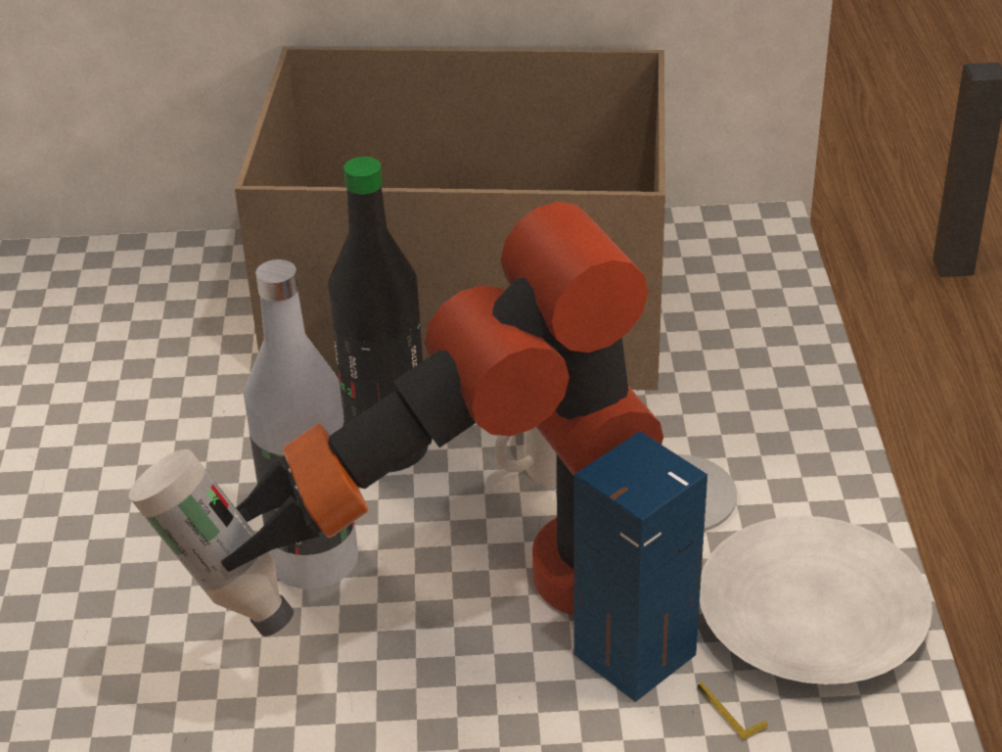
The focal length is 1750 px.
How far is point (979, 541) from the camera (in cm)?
241.5
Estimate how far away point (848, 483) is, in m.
1.553
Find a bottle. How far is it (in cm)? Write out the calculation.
Position in the image: (372, 301)
Edge pixels: (329, 293), (417, 283)
Apparent size = √((417 − 329)² + (293 − 283)²) = 89 px
Real size ≈ 7.5 cm
Depth = focal length × real size / apparent size = 1750 × 7.5 / 89 = 147.5 cm
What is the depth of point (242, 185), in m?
1.553
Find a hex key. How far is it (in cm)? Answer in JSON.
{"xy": [729, 717], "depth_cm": 134.4}
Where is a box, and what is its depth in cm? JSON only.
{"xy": [638, 563], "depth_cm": 127.0}
